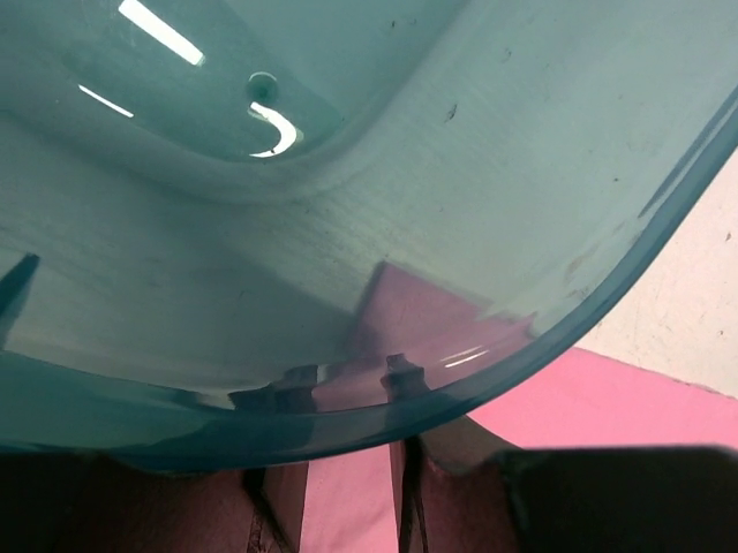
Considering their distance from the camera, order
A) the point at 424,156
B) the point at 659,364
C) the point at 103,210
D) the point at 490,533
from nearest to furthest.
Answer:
the point at 490,533 < the point at 103,210 < the point at 424,156 < the point at 659,364

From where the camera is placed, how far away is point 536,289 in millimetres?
177

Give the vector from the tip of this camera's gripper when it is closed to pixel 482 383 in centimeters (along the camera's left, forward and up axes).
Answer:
(-5.1, 3.2, -1.7)

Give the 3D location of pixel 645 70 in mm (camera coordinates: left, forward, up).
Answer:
(-100, 166, 78)

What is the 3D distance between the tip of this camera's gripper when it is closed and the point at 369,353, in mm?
10

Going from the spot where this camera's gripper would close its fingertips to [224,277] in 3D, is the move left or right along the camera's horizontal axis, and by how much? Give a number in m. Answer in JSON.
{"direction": "left", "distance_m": 0.036}

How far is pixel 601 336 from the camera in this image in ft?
0.655

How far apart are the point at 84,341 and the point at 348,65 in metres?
0.107

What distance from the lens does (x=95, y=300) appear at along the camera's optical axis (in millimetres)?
123

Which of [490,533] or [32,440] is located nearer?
[490,533]

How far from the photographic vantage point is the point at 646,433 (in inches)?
9.23

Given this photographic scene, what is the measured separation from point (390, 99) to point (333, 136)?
0.068 feet

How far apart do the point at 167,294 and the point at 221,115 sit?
0.053m

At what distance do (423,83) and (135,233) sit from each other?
93mm

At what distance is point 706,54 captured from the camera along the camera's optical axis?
0.176 m

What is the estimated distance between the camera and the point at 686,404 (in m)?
0.241

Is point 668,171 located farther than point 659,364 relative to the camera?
No

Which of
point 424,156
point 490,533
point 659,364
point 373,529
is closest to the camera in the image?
point 490,533

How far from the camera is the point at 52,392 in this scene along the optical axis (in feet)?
0.404

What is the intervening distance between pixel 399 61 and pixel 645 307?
15.9 centimetres

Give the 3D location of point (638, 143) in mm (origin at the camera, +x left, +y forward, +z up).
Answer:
(-103, 176, 54)

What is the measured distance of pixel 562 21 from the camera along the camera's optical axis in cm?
14.7

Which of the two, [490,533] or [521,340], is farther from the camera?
[521,340]

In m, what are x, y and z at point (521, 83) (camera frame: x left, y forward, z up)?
(-0.048, 0.148, 0.065)

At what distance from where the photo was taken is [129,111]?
11.0cm

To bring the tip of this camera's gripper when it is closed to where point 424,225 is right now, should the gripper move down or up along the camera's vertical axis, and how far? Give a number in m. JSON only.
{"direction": "up", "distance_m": 0.043}

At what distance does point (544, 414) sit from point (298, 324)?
0.123 m
